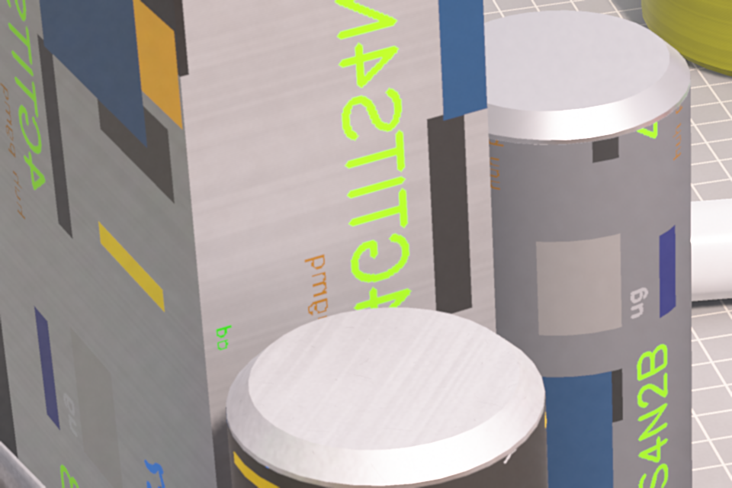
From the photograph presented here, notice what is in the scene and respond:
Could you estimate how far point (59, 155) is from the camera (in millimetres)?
611

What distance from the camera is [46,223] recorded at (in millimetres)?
631

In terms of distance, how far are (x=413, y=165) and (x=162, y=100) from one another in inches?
1.88

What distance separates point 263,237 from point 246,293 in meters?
0.011

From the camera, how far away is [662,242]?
0.637 m

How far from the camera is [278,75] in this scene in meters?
0.547

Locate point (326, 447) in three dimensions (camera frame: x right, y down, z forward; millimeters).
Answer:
(-6, 33, 520)

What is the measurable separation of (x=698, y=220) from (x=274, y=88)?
27.4 centimetres

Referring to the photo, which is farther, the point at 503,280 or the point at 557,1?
the point at 557,1

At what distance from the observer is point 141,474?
61.8cm

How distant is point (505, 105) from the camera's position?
2.039 ft

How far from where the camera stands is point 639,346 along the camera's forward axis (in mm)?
644

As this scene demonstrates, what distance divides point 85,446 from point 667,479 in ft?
0.391

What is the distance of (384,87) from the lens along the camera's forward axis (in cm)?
55.8

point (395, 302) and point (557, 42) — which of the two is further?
point (557, 42)

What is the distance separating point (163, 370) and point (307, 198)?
4.9 centimetres

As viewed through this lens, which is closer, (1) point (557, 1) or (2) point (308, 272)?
(2) point (308, 272)

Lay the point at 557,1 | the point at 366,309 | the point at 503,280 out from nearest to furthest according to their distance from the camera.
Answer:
the point at 366,309, the point at 503,280, the point at 557,1

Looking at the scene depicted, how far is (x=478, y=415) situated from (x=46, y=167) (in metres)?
0.131

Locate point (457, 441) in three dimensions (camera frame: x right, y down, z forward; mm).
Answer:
(15, 32, 520)

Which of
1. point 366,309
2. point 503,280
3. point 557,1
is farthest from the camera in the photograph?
point 557,1

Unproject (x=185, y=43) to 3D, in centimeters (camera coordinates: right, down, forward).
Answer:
(-3.0, -3.3, 53.6)

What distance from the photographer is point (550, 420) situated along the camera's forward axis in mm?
648
